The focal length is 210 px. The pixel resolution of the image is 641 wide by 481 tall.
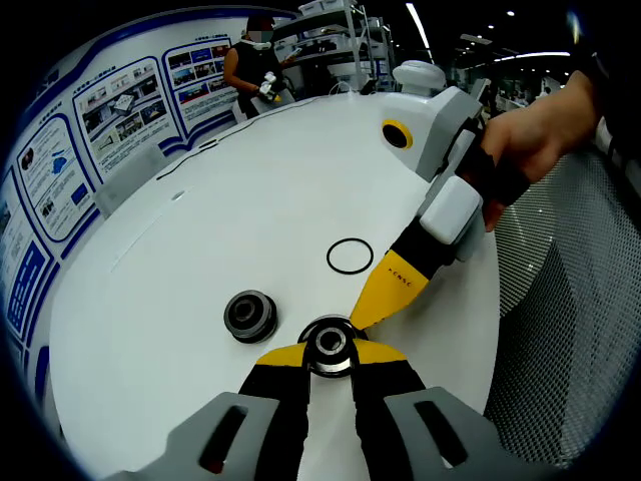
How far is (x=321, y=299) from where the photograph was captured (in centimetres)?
17.3

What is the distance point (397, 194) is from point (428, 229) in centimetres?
18.0

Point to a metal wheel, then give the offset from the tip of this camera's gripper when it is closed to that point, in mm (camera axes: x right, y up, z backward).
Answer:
(331,340), offset (0, -4, -15)

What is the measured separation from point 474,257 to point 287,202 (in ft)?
0.783

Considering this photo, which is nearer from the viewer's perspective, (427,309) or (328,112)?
(427,309)

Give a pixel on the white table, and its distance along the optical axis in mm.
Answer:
(200, 199), 359 mm

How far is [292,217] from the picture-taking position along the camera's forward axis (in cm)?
25.8

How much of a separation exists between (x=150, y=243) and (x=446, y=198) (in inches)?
17.01

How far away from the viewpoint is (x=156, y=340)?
15.7 cm

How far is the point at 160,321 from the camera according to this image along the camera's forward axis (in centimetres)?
17.4

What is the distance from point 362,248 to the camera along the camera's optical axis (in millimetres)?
205

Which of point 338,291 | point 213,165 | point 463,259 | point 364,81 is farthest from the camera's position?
point 364,81

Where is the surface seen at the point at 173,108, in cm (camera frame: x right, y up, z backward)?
(-155.8, 140.4, -139.8)

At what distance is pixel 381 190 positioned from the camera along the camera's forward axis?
10.67 inches

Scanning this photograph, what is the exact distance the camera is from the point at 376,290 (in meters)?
0.108

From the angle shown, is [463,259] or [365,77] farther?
[365,77]

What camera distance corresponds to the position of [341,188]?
28.9 cm

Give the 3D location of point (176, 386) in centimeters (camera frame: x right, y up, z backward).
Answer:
(-13.3, -12.5, -12.2)

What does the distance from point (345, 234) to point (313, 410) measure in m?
0.167
